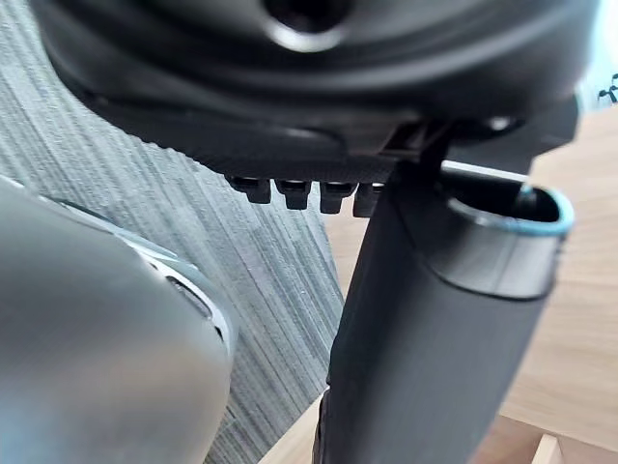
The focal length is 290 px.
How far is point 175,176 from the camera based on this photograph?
54.4 cm

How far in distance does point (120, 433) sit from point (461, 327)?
4.46 inches

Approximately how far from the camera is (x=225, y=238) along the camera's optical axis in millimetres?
594

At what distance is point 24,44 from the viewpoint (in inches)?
16.59

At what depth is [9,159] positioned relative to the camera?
16.26 inches

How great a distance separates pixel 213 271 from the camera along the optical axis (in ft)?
1.898

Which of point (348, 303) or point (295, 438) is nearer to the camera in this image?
point (348, 303)

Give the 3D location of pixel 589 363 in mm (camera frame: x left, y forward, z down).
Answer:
(-322, 340, 140)

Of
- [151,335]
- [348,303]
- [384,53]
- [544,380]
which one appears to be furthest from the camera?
[544,380]

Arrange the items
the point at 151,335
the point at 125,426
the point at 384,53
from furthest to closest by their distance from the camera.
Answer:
the point at 151,335, the point at 125,426, the point at 384,53

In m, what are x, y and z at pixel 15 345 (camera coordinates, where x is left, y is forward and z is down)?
(0.092, 0.084, 0.030)

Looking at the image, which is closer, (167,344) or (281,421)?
(167,344)

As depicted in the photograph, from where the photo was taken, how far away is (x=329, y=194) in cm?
11.5

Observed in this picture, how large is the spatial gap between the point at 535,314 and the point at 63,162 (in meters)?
0.619

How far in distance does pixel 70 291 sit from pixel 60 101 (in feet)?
1.740

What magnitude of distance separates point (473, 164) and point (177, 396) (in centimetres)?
13.7

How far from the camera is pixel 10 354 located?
82mm

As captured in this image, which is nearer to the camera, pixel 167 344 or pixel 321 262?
pixel 167 344

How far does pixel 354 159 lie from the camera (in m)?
0.062

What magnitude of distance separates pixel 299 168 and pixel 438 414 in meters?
0.062

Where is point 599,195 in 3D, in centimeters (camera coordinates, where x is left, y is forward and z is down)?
(-28.7, 29.3, -5.3)

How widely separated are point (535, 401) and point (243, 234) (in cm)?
57.4

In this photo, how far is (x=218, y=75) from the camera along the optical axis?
4.5 centimetres
